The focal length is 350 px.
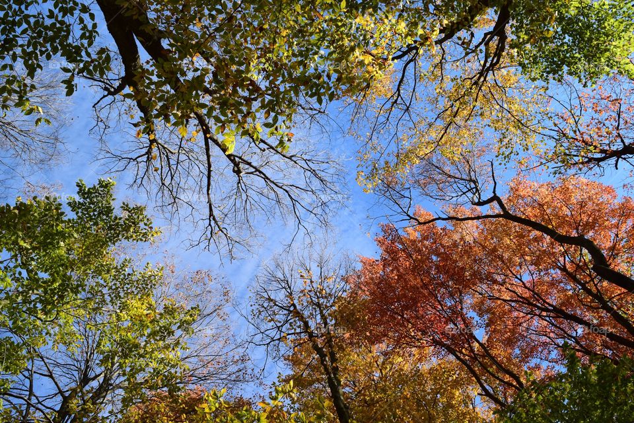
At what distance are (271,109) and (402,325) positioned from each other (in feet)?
28.6

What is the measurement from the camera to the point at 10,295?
6.00 m

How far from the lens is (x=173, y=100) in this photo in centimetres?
330

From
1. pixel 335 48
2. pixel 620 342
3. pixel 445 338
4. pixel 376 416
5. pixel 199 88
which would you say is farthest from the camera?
pixel 445 338

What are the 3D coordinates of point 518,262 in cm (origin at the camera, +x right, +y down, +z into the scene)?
(637, 162, 1118)

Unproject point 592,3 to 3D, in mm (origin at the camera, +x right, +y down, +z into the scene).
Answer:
(6650, -5009, 8516)

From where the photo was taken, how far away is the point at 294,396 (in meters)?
4.45

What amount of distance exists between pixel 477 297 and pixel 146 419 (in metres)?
10.6

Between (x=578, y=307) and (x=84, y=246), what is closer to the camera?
(x=84, y=246)

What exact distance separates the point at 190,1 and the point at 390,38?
3.35 m

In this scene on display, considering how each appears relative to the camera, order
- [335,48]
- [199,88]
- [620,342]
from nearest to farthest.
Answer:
[199,88] → [335,48] → [620,342]

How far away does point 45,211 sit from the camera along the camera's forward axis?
7391mm

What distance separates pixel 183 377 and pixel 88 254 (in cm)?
373

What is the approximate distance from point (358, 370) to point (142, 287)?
752 centimetres

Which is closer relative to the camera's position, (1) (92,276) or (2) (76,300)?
(2) (76,300)

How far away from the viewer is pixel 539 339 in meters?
10.9

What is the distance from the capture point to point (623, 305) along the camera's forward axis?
9664 mm

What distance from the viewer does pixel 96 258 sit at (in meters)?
8.64

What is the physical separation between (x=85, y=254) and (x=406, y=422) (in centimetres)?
909

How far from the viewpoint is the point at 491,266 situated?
11.1 m

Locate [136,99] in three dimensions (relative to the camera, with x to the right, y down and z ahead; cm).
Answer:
(-190, -118, 371)

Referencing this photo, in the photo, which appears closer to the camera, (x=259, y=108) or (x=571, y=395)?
(x=259, y=108)

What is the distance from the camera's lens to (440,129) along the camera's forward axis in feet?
30.5
